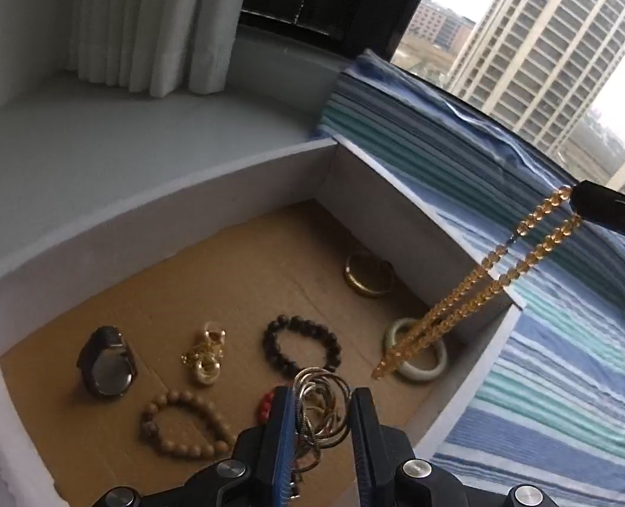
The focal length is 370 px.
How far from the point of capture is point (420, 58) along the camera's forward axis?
71.0 centimetres

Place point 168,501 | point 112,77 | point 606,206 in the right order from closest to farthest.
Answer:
point 168,501
point 606,206
point 112,77

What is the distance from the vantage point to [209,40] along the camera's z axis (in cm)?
58.0

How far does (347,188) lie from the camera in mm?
477

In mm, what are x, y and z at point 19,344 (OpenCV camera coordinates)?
(-285, 75, 264)

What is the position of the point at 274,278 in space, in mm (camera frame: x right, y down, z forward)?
(-43, 28, 409)

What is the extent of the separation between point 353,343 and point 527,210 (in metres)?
0.51

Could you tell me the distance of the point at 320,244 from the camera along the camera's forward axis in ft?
1.53

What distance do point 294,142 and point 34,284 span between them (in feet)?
1.56

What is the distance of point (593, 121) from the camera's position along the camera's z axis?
2.105 feet

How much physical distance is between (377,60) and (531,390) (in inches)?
24.95

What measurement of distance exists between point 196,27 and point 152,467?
0.68m

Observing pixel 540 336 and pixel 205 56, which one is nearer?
pixel 540 336

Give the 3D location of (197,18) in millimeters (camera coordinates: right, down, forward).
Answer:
(-206, -435, 548)

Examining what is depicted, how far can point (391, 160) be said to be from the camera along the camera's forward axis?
26.28 inches

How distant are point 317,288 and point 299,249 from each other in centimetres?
5.8

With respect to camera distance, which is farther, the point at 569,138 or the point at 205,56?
the point at 569,138

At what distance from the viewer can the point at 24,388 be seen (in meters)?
0.24

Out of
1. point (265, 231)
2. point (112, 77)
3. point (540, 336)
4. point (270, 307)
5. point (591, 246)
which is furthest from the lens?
point (591, 246)

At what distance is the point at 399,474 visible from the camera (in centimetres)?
7.0

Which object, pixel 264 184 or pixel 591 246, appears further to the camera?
pixel 591 246

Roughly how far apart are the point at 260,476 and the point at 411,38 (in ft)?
2.75

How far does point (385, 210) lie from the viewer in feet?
1.47
